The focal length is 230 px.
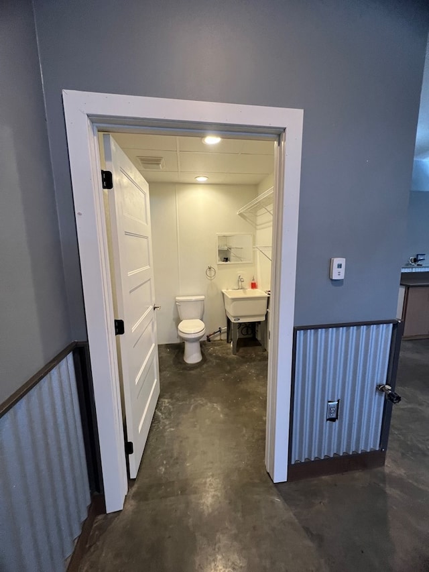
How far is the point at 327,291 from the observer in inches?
49.7

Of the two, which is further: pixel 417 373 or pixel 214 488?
pixel 417 373

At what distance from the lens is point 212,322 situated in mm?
3480

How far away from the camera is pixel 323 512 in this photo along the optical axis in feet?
4.09

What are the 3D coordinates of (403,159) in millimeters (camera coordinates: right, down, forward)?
(1002, -671, 1206)

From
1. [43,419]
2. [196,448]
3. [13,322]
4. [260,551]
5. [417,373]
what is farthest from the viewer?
[417,373]

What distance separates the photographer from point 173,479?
1433mm

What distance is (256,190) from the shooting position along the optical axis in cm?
326

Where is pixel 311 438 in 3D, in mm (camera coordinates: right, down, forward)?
(599, 945, 1408)

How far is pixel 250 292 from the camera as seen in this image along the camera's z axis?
3184 millimetres

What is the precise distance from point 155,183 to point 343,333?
2.86 metres

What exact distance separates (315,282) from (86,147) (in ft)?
4.13

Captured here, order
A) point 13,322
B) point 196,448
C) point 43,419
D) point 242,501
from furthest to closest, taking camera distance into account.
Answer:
point 196,448 → point 242,501 → point 43,419 → point 13,322

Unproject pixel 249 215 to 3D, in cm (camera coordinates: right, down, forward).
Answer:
(50, -103, 332)

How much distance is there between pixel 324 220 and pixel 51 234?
129 cm

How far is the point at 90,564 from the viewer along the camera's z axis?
104cm

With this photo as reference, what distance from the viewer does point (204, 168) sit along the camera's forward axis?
101 inches

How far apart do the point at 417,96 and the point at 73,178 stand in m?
1.73

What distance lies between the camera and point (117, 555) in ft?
3.50

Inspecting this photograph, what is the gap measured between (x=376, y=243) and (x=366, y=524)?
1481mm

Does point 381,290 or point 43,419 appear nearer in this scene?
point 43,419

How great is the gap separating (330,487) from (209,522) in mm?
752

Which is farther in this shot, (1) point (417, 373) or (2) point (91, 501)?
(1) point (417, 373)
